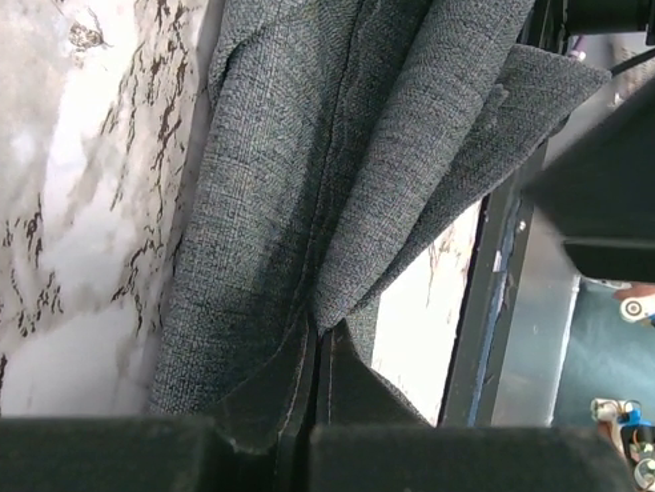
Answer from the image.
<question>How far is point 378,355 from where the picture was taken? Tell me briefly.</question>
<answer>240 mm, roughly.</answer>
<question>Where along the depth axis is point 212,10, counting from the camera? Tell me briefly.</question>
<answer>That's 129 mm.</answer>
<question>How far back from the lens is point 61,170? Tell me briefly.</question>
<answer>Roughly 103 mm from the viewpoint.</answer>
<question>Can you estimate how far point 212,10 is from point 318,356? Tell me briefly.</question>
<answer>It comes to 87 mm.</answer>
